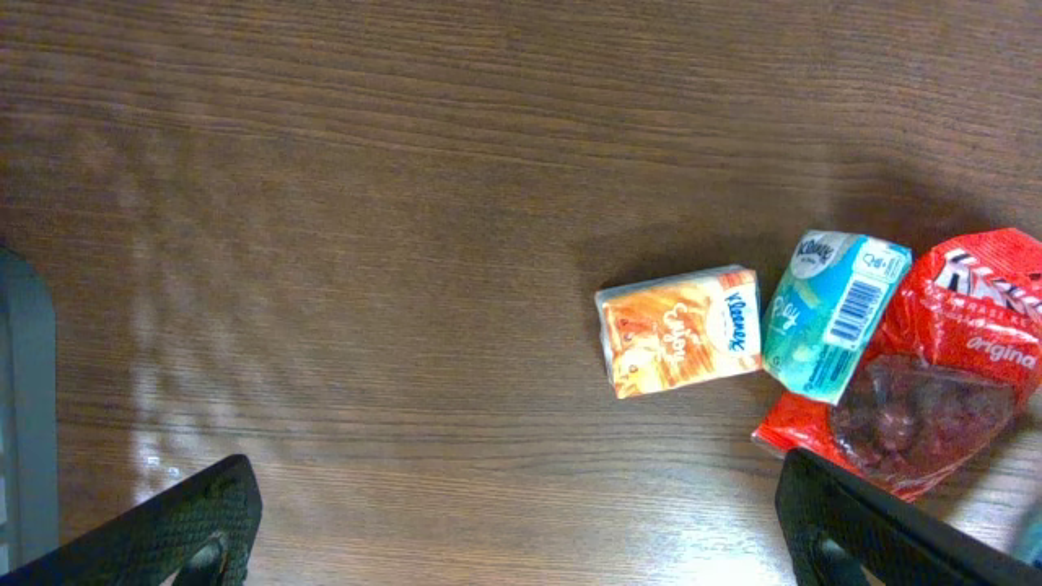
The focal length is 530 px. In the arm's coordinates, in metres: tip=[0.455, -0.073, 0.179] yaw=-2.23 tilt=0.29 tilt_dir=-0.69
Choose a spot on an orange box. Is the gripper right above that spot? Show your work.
Orange box: pixel (678, 319)
Spot straight below the gripper: (517, 297)
Offset right in the picture: about 0.078 m
Offset up in the picture: about -0.006 m
Picture right, in the arm's axes = (cos(yaw), sin(yaw)) = (cos(-2.23), sin(-2.23)) = (-0.612, -0.790)
Picture up, in the arm's axes = (-sin(yaw), cos(yaw)) = (0.790, -0.612)
Move = offset right * picture right + offset up * picture up = 0.078 * (-0.612, -0.790) + (-0.006) * (0.790, -0.612) = (-0.052, -0.058) m
Target = tip + move = (0.455, -0.073) + (-0.052, -0.058) = (0.403, -0.131) m
Distance to move = sqrt((-0.052)^2 + (-0.058)^2) = 0.078 m
Lined up (within 0.02 m)? 0.078 >= 0.02, so no
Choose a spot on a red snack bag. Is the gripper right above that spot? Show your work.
Red snack bag: pixel (950, 371)
Spot straight below the gripper: (517, 297)
Offset right in the picture: about 0.210 m
Offset up in the picture: about -0.028 m
Picture right, in the arm's axes = (cos(yaw), sin(yaw)) = (cos(-2.23), sin(-2.23)) = (-0.612, -0.790)
Picture up, in the arm's axes = (-sin(yaw), cos(yaw)) = (0.790, -0.612)
Move = offset right * picture right + offset up * picture up = 0.210 * (-0.612, -0.790) + (-0.028) * (0.790, -0.612) = (-0.151, -0.149) m
Target = tip + move = (0.455, -0.073) + (-0.151, -0.149) = (0.304, -0.222) m
Distance to move = sqrt((-0.151)^2 + (-0.149)^2) = 0.212 m
Lined up (within 0.02 m)? 0.212 >= 0.02, so no
